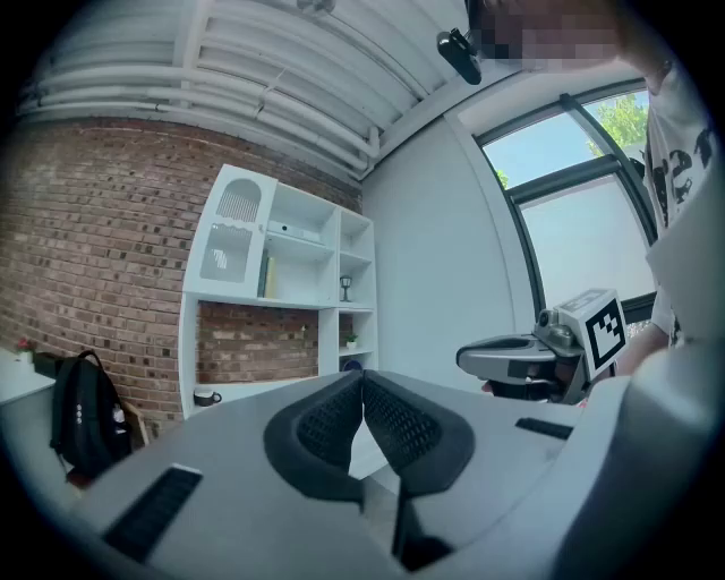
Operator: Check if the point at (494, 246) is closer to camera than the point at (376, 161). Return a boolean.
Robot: True
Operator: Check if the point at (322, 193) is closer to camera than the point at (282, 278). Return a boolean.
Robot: False
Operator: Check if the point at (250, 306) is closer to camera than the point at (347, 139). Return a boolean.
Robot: True
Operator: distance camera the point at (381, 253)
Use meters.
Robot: 1.405 m.
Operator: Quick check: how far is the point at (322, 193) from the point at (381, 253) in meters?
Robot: 0.812 m.
